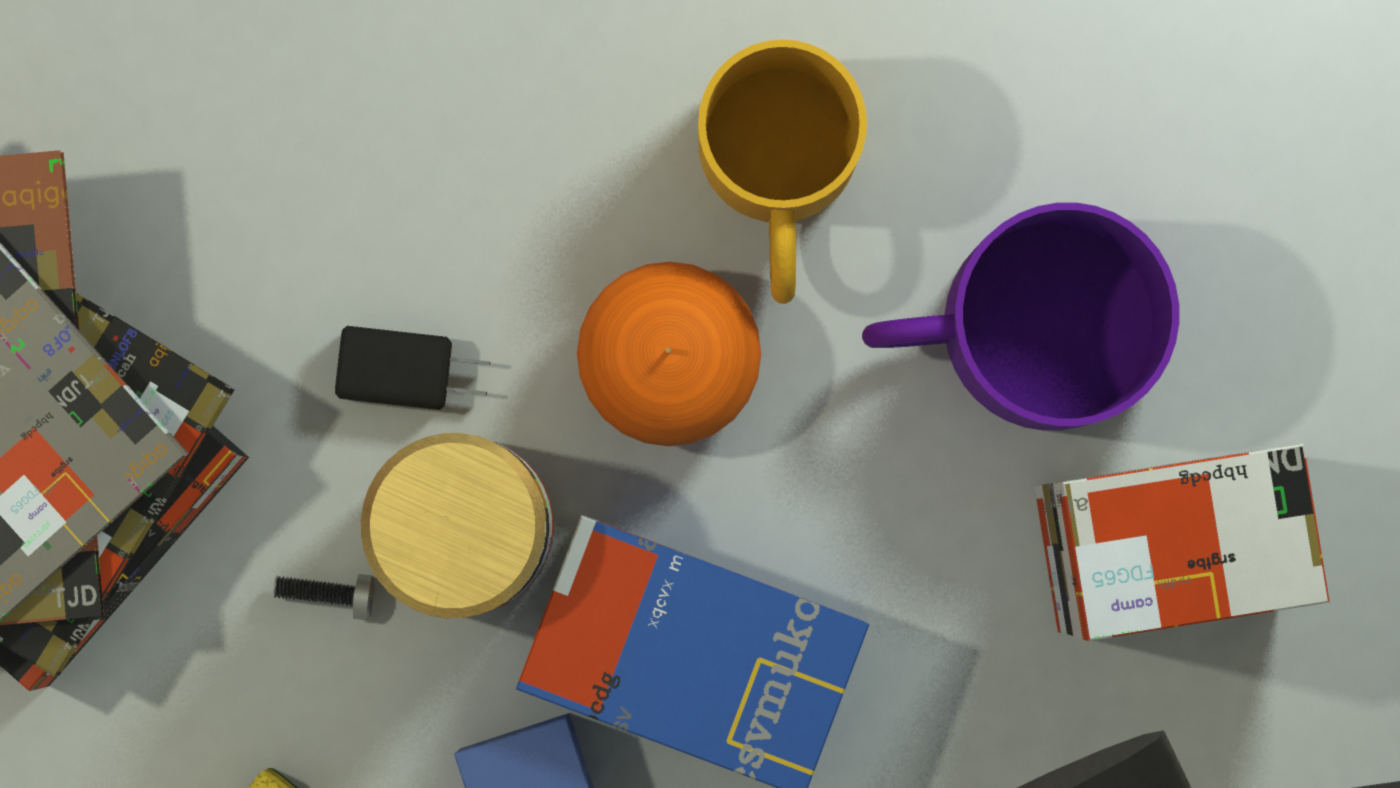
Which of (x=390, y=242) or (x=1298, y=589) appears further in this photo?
(x=390, y=242)

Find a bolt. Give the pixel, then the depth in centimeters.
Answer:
(330, 593), 194.5 centimeters

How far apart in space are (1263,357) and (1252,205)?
6.4cm

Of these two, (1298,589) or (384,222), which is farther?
(384,222)

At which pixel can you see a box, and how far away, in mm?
(1182, 543), 1803 mm

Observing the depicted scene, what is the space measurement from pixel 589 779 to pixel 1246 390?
0.322m

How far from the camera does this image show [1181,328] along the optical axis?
196.1 centimetres

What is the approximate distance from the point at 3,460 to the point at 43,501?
2.3 cm

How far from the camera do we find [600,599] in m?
1.889

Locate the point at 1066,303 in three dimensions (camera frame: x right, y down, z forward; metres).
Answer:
(0.155, -0.038, 1.957)

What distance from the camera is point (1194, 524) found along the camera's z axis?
1804 millimetres

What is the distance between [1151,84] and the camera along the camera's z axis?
1.964 meters

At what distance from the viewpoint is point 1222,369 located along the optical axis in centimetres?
196.1

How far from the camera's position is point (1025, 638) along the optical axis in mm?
1957

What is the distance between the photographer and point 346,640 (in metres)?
1.957

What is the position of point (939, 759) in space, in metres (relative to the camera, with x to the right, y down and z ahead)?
(0.101, 0.154, 1.956)

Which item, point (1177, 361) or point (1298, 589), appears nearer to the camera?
point (1298, 589)

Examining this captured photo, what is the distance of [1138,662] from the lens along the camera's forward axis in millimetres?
1957

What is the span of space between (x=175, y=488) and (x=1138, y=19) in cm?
45.1
